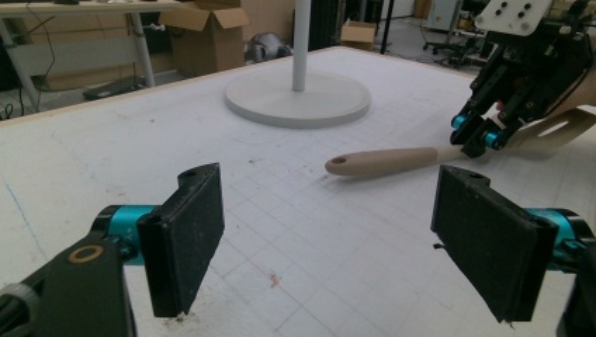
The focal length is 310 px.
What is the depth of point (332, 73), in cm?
51.1
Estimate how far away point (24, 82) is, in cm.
151.7
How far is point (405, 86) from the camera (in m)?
0.51
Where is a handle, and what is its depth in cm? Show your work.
Pixel: (381, 162)
Endpoints: (393, 149), (395, 171)
Span in pixels = sqrt((395 - 393)^2 + (171 - 149)^2) = 22 px
Real span ≈ 2.1 cm
Distance = focal length * real span / span in pixels = 310 * 2.1 / 22 = 29.6 cm
